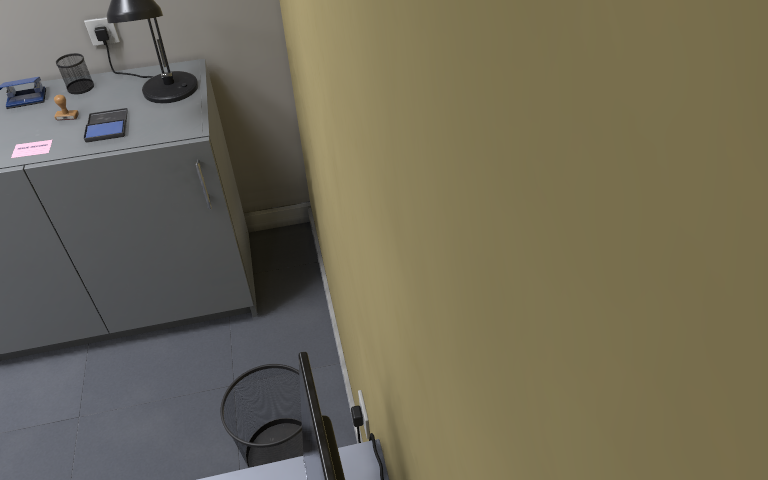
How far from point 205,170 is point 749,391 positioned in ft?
6.175

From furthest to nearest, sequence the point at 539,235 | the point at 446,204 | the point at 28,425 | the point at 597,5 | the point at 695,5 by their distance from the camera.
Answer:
the point at 28,425 > the point at 446,204 > the point at 539,235 > the point at 597,5 > the point at 695,5

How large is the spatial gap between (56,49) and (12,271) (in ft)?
2.328

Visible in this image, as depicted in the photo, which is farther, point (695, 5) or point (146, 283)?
point (146, 283)

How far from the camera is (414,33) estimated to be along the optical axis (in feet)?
1.263

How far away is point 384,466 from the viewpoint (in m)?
1.173

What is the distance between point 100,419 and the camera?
2.124 meters

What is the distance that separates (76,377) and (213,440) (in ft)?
1.885

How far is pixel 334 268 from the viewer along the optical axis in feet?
5.772

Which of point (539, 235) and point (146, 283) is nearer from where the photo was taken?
point (539, 235)

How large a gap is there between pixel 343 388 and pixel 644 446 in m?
2.037

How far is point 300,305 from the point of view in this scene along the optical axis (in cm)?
244.2

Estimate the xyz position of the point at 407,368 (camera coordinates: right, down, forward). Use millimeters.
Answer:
(24, 133, 680)

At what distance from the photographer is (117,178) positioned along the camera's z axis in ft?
6.115

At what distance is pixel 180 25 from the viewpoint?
2113mm

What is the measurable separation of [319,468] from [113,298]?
1589 mm

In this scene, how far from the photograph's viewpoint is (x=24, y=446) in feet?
6.773

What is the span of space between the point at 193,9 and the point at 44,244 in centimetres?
86.0

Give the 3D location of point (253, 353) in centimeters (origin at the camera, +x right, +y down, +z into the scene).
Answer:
(-45.5, 39.6, 229.2)

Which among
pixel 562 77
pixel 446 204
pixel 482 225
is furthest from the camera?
pixel 446 204

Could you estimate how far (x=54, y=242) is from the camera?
1.965 metres

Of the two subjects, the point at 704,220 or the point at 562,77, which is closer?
the point at 704,220

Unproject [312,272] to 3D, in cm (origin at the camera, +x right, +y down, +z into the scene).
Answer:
(-27.9, 12.7, 256.2)
